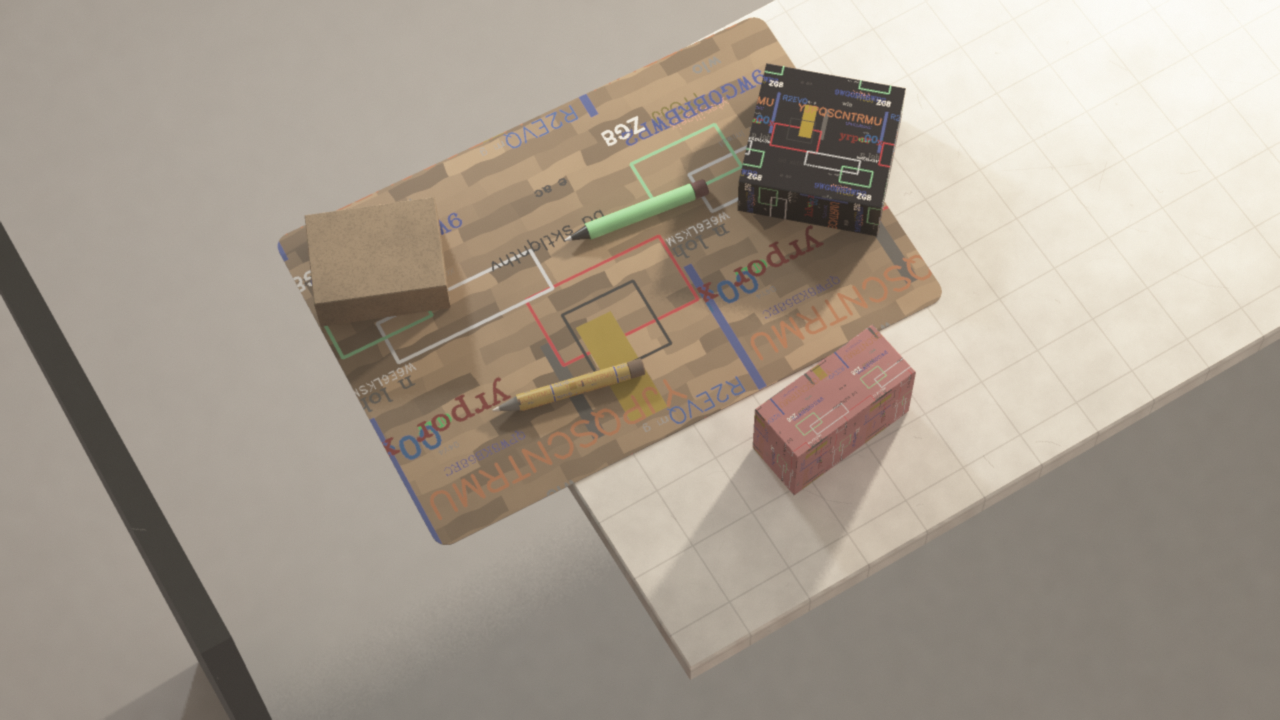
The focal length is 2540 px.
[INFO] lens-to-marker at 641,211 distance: 2.20 metres
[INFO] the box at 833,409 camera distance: 2.05 metres
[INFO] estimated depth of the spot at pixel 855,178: 2.17 metres
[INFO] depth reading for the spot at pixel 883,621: 2.87 metres
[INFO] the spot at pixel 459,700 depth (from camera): 2.84 metres
